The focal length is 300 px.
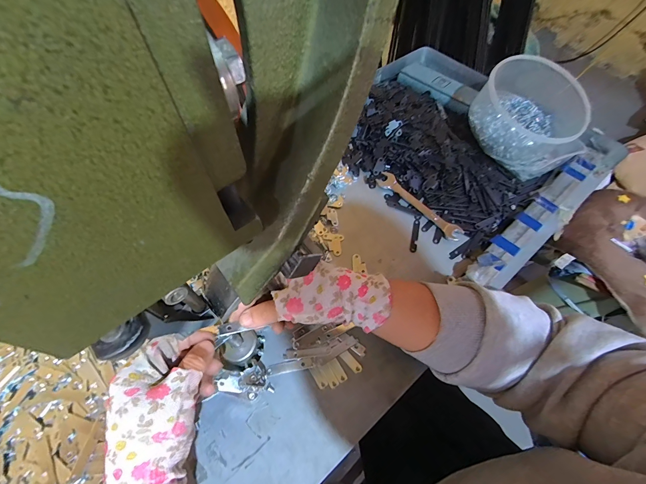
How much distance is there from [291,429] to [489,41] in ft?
6.518

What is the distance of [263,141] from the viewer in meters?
0.146

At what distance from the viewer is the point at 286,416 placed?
30.7cm

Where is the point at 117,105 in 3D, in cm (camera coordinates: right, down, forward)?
(-4.9, -3.3, 7.2)

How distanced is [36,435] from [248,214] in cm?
35.3

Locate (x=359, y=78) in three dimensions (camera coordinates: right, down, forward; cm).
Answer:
(1.4, -6.4, 11.8)

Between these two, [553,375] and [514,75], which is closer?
[553,375]

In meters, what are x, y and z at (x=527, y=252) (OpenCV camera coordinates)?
(0.258, 0.013, 0.380)

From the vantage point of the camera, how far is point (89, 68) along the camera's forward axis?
0.064 metres

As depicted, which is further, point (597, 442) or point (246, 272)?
point (597, 442)

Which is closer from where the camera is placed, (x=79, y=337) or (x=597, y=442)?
(x=79, y=337)

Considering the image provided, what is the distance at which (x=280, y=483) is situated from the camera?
0.914 feet

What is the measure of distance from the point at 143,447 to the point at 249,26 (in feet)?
0.873

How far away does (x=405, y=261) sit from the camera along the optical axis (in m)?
0.399

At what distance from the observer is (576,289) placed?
78.8 centimetres

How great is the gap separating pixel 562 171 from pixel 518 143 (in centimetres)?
8.1

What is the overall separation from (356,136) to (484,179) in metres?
0.211

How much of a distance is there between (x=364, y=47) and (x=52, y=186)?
0.106m

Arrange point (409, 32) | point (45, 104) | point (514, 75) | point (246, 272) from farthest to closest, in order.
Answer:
point (409, 32), point (514, 75), point (246, 272), point (45, 104)

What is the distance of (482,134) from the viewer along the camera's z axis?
1.521 ft

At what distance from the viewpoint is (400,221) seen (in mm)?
424

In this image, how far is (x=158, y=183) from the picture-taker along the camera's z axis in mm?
93

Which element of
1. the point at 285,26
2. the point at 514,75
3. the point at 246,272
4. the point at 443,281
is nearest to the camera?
the point at 285,26
